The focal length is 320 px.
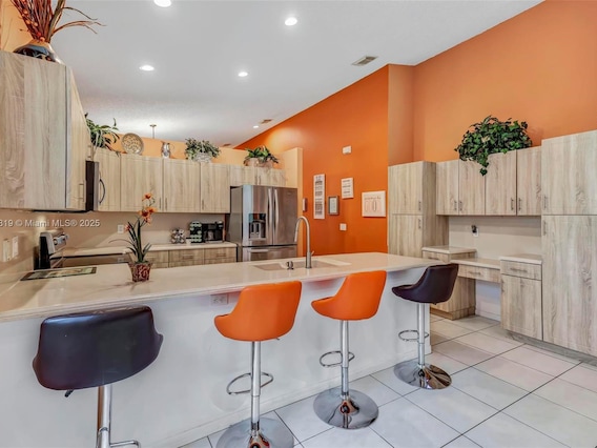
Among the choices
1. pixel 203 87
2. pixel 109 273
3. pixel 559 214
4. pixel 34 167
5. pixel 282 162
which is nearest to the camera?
pixel 34 167

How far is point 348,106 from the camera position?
545cm

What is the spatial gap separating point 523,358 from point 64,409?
3.64m

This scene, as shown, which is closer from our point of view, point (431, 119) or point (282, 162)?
point (431, 119)

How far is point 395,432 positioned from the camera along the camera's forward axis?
2.03 m

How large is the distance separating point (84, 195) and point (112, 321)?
1686 millimetres

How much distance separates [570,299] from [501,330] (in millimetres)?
930

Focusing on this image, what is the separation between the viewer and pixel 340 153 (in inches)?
224

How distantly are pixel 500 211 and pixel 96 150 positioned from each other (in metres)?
5.12

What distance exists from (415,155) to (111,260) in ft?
15.1

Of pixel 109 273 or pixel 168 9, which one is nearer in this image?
pixel 109 273

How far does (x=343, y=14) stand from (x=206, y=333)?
3447mm

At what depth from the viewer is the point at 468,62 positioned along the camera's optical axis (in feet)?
13.9

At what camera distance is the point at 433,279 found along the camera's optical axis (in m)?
2.48

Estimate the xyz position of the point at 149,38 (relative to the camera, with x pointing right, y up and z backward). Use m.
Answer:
(-1.73, 2.16, -3.76)

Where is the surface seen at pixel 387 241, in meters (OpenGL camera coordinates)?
(1.34, -0.26, -4.81)

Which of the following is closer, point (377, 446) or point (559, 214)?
point (377, 446)

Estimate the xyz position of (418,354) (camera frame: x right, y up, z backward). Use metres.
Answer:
(1.02, -1.11, -2.71)

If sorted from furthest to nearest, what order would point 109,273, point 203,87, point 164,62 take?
point 203,87 → point 164,62 → point 109,273

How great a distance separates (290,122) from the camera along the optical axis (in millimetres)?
7092

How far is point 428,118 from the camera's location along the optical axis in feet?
15.7

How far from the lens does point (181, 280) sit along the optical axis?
208cm

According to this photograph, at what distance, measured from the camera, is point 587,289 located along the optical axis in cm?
286
